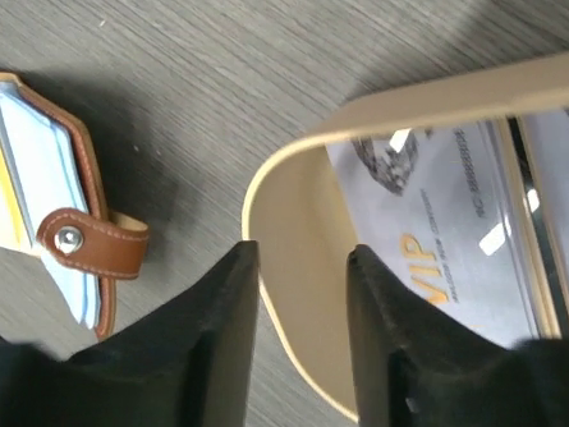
### Camera-wise, the spot at (251,224) or the spot at (449,325), which is closer?
A: the spot at (251,224)
B: the spot at (449,325)
B

### Along the camera's viewing axis, how much farther is the spot at (301,419) than the spot at (257,45)?
A: 88 mm
B: 29 mm
C: 153 mm
D: 50 mm
A

### Is the spot at (182,221) nearer than 190 mm to the camera or not?
A: No
B: Yes
A

### How much is the distance from the spot at (257,45) to the spot at (147,147)?
A: 137 mm
B: 73 mm
B

